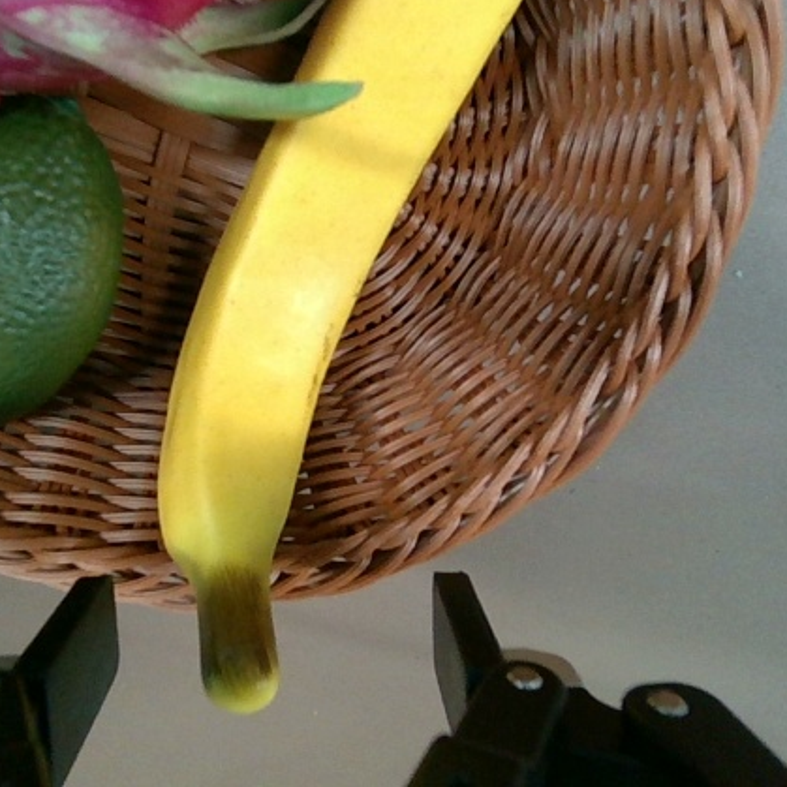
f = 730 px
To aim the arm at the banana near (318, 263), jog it 0.4 in to the right and 3.0 in up.
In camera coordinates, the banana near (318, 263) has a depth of 6.2 in.
